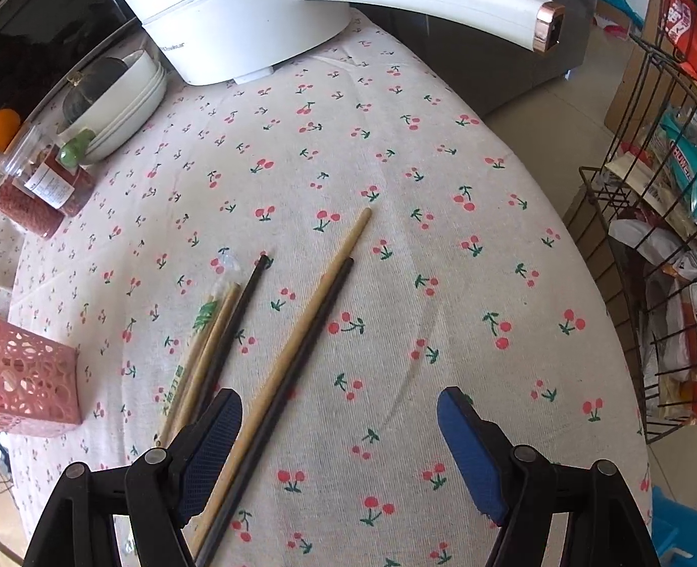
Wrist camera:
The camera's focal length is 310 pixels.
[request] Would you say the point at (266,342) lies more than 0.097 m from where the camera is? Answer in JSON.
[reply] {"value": true}
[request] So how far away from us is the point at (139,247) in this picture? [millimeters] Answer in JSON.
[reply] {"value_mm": 203}
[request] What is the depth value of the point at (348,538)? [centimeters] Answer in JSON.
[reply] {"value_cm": 10.7}
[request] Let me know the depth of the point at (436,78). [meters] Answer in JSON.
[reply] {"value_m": 0.217}
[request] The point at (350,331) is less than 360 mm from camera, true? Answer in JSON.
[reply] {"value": true}
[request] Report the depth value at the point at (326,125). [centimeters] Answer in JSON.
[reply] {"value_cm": 21.0}
